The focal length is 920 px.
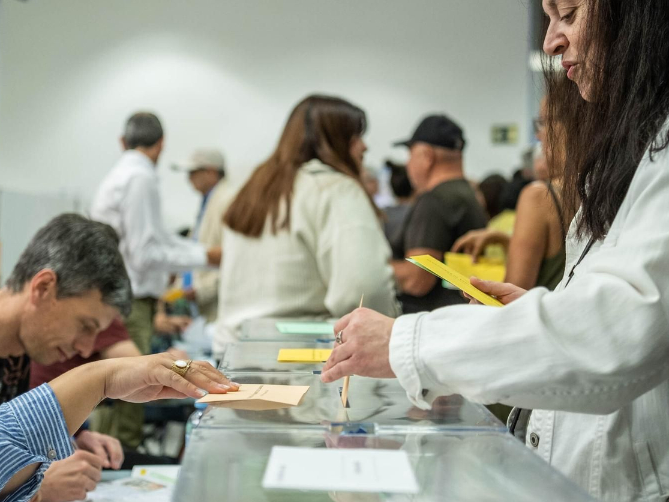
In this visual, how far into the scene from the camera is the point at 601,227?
3.74 ft

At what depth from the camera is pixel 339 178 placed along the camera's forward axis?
271cm

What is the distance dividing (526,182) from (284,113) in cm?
338

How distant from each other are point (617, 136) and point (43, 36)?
7.43m

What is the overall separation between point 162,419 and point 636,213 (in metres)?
3.41

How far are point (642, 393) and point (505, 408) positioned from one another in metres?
1.88

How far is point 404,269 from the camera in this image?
322 centimetres

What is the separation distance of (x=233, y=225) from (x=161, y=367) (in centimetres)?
150

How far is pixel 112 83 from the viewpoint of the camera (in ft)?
25.3

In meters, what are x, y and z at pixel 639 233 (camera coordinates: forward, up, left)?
(0.98, 0.02, -0.32)

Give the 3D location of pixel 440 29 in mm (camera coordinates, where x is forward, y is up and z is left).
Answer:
(7139, 1731, -832)

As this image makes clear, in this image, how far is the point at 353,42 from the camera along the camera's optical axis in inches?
287

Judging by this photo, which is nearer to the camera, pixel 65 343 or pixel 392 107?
pixel 65 343

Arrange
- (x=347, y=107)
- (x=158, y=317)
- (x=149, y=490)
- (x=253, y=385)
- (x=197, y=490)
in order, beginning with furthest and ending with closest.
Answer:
(x=158, y=317), (x=347, y=107), (x=149, y=490), (x=253, y=385), (x=197, y=490)

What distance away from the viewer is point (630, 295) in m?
0.94

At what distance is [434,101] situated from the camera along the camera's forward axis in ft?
23.4

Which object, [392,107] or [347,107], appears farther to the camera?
[392,107]

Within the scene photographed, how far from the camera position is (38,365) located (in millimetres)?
2565

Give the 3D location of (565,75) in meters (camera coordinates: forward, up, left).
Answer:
(1.46, 0.28, -0.37)

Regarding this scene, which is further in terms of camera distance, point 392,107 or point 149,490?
point 392,107

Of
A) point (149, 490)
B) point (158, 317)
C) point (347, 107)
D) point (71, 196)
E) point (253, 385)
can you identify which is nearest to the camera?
point (253, 385)

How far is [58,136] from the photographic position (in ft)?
25.7

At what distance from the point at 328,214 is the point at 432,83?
4.69m
